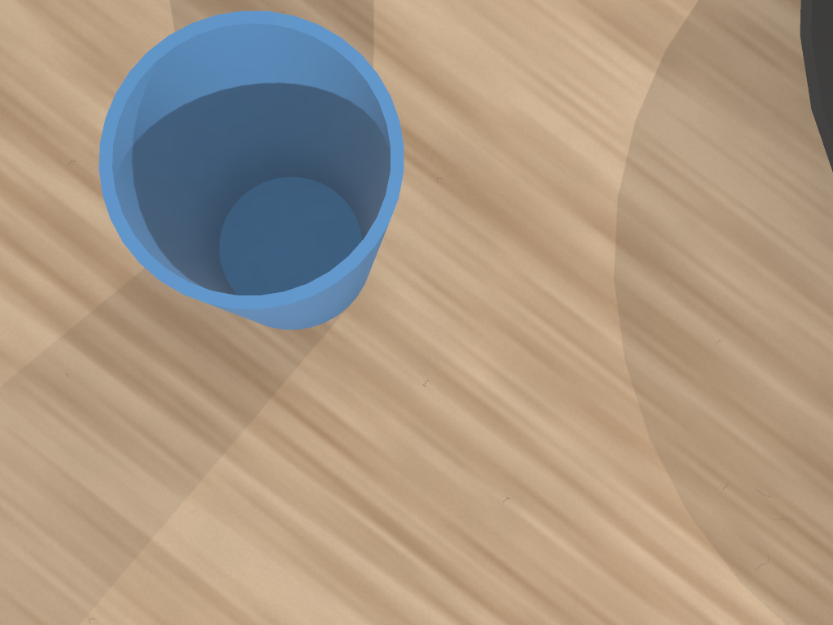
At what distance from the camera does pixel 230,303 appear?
35.4cm
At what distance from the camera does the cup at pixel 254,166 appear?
45.5cm
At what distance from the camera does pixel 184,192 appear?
42.3cm
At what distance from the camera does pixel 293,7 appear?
48.2cm
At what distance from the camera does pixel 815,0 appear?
43.9cm
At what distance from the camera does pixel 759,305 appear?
47.0cm
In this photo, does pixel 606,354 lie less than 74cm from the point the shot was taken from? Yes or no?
yes
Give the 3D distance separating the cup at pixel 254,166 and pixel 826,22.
16.5cm
